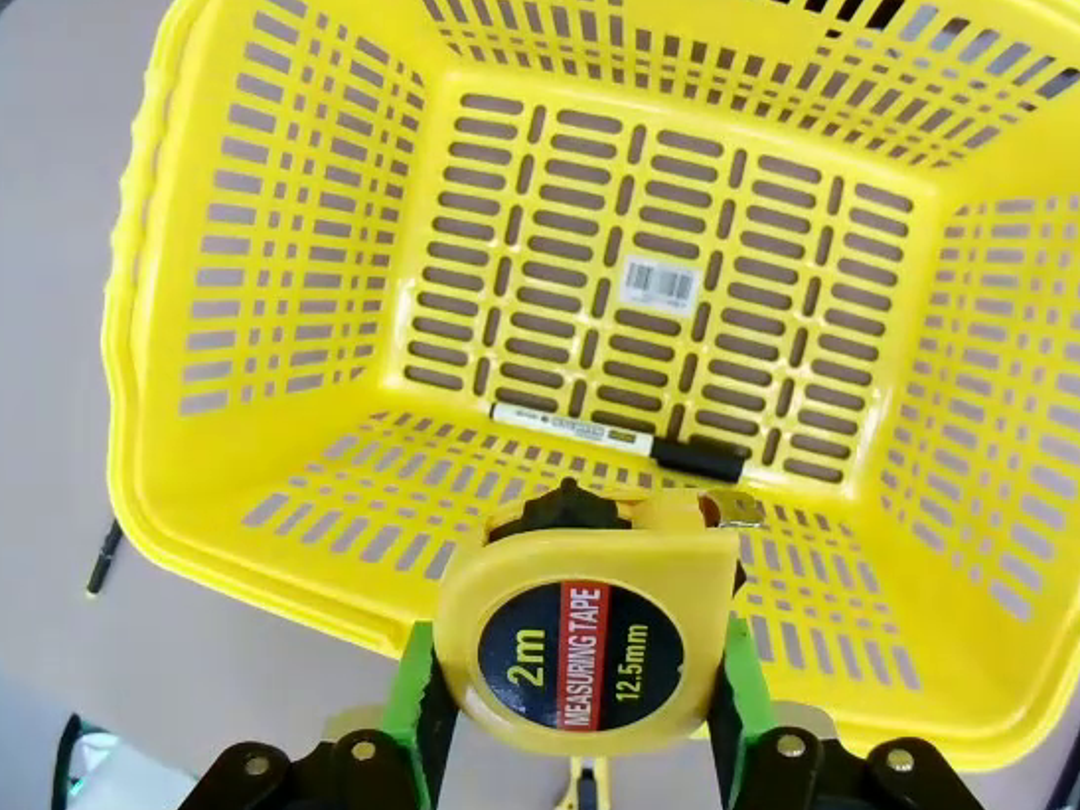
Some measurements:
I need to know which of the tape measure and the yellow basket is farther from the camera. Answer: the yellow basket
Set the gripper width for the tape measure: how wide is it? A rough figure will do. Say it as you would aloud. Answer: five centimetres
